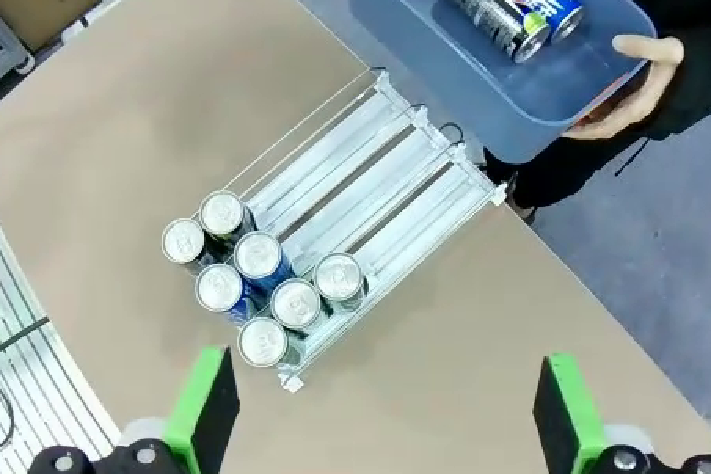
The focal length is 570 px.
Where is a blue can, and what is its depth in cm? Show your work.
Location: (261, 262)
Endpoints: (242, 276), (279, 247)
Apparent span = sqrt((279 - 242)^2 + (276 - 247)^2) = 47 px
Physical span: about 5.0 cm
Distance from the camera = focal length * physical span / apparent span = 570 * 5.0 / 47 = 60.6 cm
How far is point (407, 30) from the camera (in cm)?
50.2
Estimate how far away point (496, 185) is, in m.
0.744
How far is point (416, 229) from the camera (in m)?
0.736
